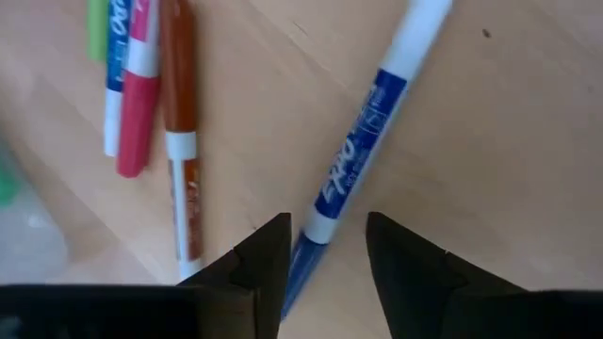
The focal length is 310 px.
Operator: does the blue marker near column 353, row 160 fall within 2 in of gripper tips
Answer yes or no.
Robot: yes
